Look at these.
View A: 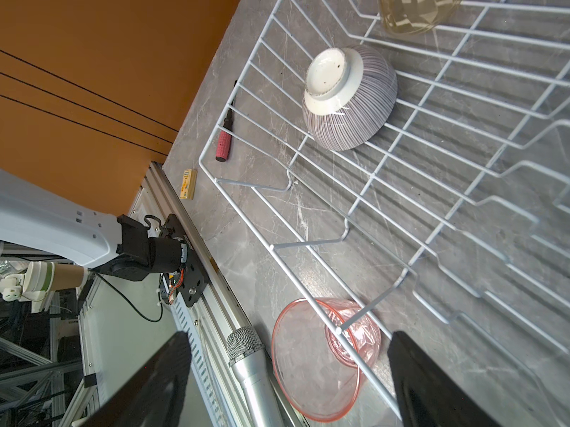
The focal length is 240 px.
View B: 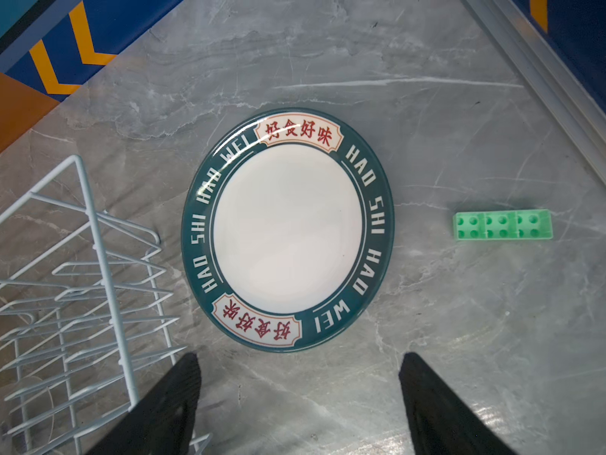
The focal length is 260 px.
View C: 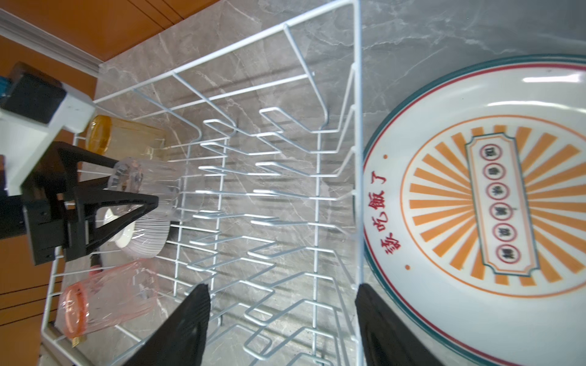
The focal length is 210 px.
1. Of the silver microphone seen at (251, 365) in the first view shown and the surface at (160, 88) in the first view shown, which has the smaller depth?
The silver microphone seen at (251, 365) in the first view shown, by the look of it.
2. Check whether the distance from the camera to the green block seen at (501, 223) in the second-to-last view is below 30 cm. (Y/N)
Y
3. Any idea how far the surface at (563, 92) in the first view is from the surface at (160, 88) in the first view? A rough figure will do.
Roughly 68 cm.
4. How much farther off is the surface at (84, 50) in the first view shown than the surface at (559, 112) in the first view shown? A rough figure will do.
29 cm more distance.
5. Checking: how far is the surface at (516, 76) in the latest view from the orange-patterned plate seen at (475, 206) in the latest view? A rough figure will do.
It comes to 9 cm.
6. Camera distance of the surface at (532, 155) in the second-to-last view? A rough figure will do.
The surface at (532, 155) in the second-to-last view sits about 20 cm away.
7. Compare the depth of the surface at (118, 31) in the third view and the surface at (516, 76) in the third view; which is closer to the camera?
Going with the surface at (516, 76) in the third view.
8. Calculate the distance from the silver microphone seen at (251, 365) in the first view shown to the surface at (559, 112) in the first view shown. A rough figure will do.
Around 39 cm.
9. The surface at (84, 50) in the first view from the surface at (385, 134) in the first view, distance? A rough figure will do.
59 cm or so.
